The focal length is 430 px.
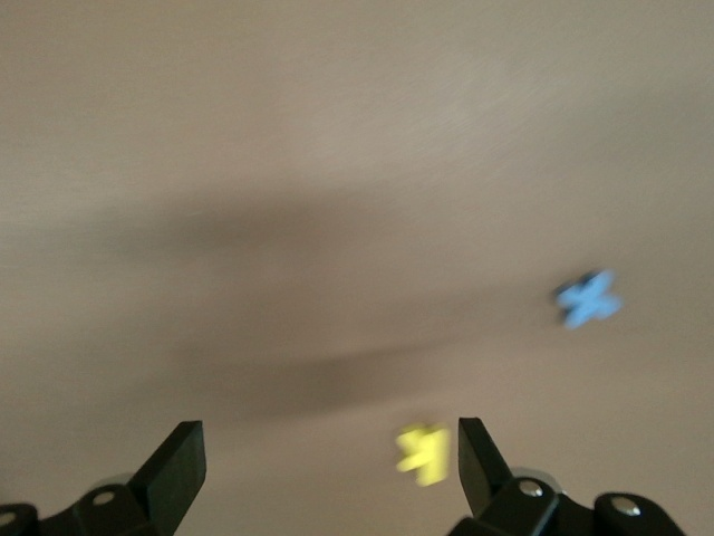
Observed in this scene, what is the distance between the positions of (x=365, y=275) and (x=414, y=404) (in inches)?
3.15

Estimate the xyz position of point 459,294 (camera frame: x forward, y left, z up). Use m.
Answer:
(0.230, -0.053, -0.013)

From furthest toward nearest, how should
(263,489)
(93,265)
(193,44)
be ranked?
(263,489) → (93,265) → (193,44)

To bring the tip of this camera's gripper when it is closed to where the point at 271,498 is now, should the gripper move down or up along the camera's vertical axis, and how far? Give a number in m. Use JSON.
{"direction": "down", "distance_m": 0.076}

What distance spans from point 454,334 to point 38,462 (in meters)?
0.248

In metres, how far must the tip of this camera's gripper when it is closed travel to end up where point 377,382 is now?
0.079

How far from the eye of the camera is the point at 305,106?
0.208 meters

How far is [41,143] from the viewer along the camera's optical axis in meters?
0.209

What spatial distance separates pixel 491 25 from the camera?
0.663ft

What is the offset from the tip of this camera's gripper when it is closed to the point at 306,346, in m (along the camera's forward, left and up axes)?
(0.070, 0.018, 0.018)

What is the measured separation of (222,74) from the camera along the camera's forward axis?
0.670ft

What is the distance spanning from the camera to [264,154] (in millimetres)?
212

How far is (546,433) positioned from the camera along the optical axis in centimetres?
24.9

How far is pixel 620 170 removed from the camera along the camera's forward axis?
21.8cm

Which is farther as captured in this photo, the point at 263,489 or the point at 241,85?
the point at 263,489

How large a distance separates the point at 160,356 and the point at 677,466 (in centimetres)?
30.8

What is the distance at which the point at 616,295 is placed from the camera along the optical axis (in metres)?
0.232

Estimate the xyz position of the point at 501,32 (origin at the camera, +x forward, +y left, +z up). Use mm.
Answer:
(203, -67, 112)

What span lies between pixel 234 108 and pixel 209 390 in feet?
0.490

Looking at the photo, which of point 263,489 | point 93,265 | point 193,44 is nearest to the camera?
point 193,44

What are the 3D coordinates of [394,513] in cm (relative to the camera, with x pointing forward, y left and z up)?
(25.8, -2.1, -14.6)

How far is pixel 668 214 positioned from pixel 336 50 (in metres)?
0.189

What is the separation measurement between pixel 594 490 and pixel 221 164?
284 millimetres

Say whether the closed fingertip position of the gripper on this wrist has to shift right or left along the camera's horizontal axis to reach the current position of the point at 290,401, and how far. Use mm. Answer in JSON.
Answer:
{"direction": "left", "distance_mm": 28}

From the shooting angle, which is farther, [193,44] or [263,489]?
[263,489]

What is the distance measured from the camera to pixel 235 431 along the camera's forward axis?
0.244 m

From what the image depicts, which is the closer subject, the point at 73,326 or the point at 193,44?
the point at 193,44
